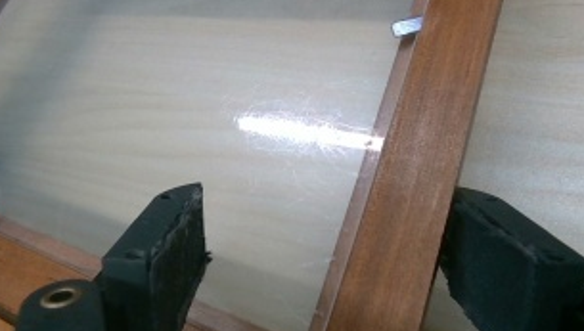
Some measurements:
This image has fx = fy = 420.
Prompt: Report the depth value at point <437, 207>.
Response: Roughly 8.2 cm.

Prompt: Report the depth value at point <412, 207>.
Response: Roughly 8.4 cm.

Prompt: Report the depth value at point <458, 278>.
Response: Roughly 8.4 cm.

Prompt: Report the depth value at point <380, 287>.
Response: Roughly 7.9 cm.

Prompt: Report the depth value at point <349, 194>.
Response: Roughly 15.3 cm.

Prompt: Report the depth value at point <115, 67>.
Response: Roughly 23.4 cm.

